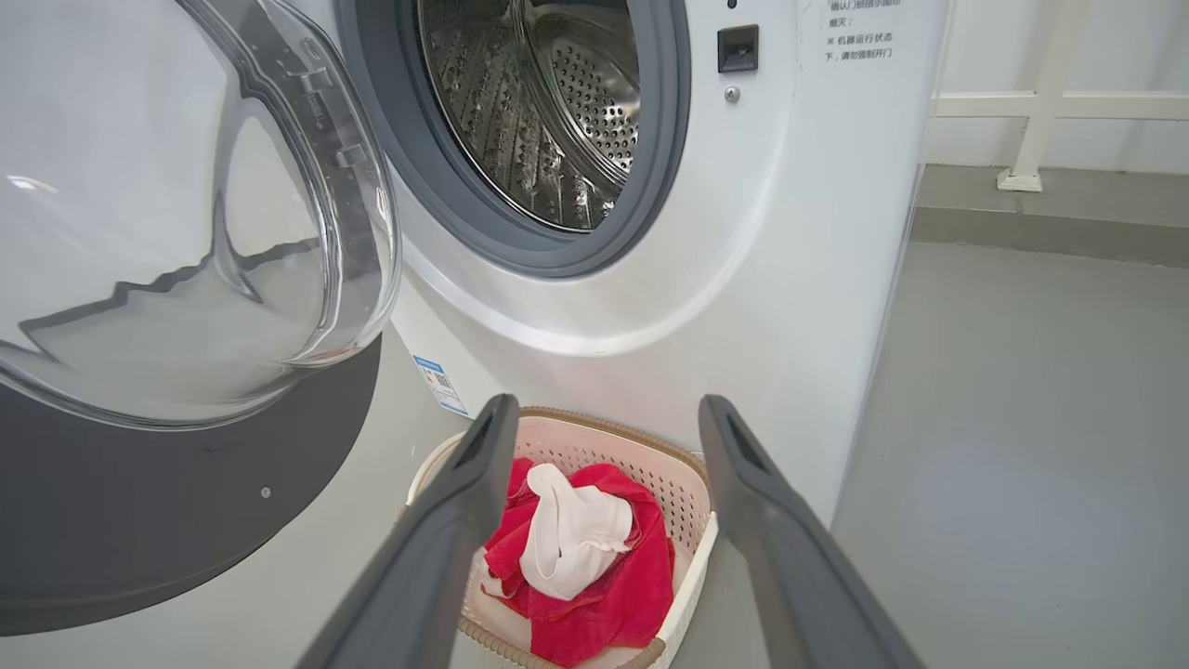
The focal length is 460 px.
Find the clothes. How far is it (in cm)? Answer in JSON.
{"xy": [576, 548], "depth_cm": 42.9}
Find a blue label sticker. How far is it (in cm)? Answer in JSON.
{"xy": [437, 381], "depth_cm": 72.9}
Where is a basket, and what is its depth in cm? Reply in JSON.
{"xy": [669, 483], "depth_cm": 49.7}
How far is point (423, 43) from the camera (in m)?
0.461
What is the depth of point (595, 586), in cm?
44.9
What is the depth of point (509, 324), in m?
0.531
